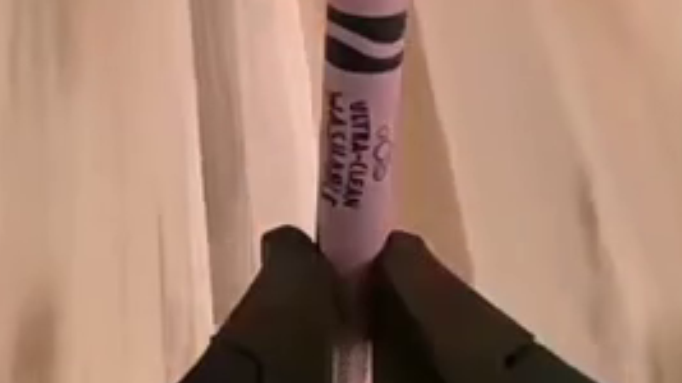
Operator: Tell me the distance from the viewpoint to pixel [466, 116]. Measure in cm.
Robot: 29.9 cm
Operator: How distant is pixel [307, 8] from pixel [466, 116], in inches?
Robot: 3.1 in
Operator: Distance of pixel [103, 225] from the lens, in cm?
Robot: 30.2 cm
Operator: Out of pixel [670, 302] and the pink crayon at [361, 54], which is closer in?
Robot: the pink crayon at [361, 54]
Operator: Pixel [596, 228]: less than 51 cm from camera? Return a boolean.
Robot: true
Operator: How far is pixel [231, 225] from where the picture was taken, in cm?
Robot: 29.5 cm
